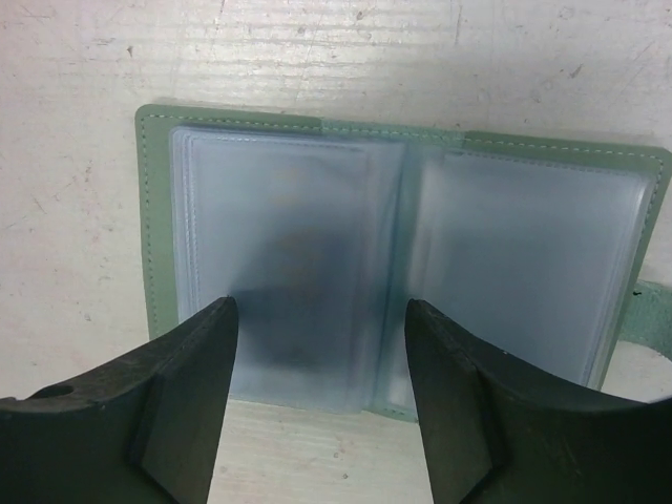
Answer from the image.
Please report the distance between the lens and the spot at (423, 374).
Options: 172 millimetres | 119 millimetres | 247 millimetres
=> 119 millimetres
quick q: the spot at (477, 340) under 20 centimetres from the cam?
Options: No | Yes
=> Yes
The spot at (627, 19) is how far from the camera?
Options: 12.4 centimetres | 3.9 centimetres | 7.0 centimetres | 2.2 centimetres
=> 12.4 centimetres
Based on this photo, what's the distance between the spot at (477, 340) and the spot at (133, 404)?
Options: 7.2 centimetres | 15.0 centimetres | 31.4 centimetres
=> 7.2 centimetres
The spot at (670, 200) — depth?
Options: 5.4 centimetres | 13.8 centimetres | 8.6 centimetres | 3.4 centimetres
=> 13.8 centimetres
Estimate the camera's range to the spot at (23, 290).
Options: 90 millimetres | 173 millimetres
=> 173 millimetres
